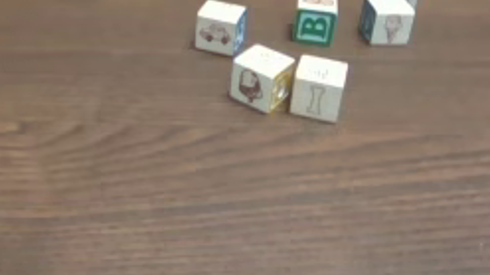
**Which is closest to the camera between the pale cube at (319,74) and the blue-faced cube at (315,4)?**
The nearer one is the pale cube.

**What's the z-distance of the wooden cube at (263,66) from the camera? No need to be exact.**
It's 41 cm away.

**I need the width of the pale cube at (319,74). No need to be exact.**
Around 3 cm across.

**width check, the wooden cube at (263,66) vs 2 cm: is it wider
True or false?**
true

